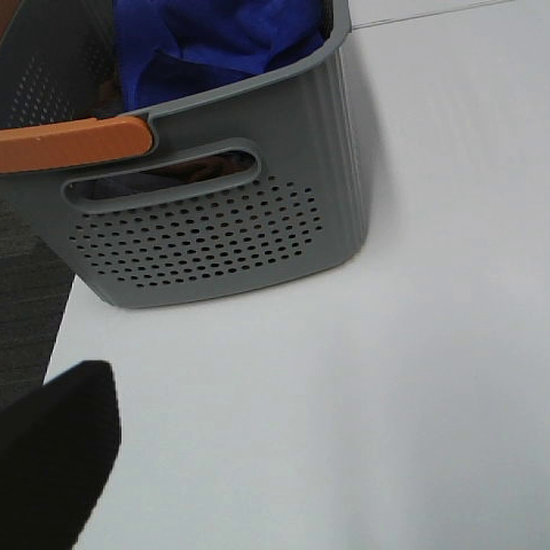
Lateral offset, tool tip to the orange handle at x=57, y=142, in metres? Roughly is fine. 0.15 m left
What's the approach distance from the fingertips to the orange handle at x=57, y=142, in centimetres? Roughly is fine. around 21 cm
